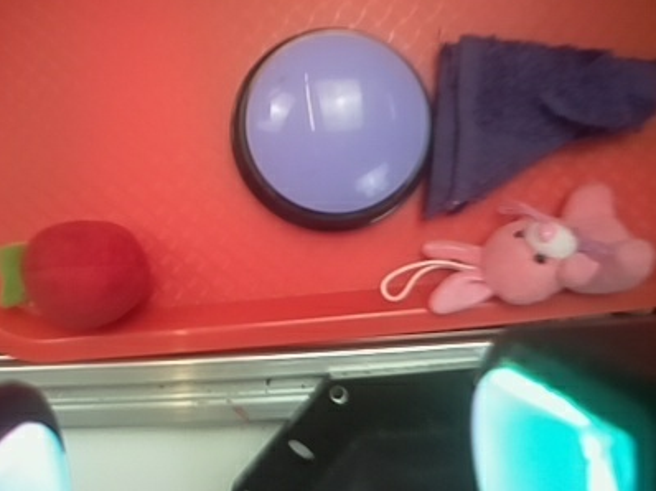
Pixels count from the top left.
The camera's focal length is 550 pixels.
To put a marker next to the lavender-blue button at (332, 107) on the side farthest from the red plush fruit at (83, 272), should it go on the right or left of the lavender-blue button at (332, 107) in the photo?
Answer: right
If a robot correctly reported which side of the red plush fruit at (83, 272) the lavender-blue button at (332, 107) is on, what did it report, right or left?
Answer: right
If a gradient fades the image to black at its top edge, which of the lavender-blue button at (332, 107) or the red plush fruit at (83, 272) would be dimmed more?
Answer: the lavender-blue button
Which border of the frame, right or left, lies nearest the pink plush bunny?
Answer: right
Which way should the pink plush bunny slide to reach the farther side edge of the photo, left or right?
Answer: left
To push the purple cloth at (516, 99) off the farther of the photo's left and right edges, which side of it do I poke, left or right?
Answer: right
